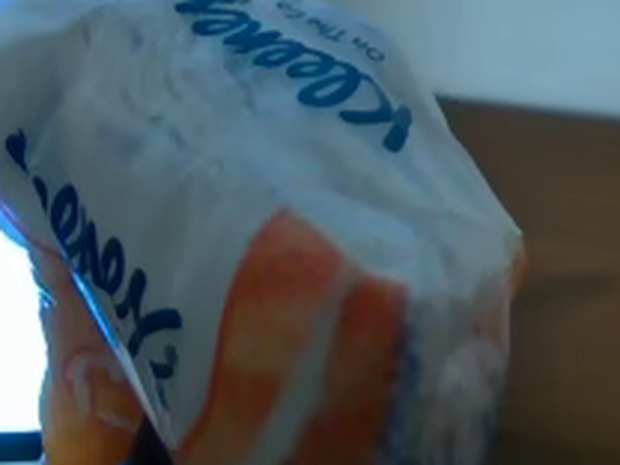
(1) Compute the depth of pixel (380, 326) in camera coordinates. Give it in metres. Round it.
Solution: 0.06 metres
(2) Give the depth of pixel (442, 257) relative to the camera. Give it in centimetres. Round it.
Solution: 7 centimetres
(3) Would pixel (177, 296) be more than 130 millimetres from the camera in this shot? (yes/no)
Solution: No
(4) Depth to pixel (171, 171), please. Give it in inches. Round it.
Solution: 3 inches
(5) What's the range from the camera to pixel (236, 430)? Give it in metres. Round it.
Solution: 0.07 metres
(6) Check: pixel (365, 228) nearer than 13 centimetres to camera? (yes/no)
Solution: Yes
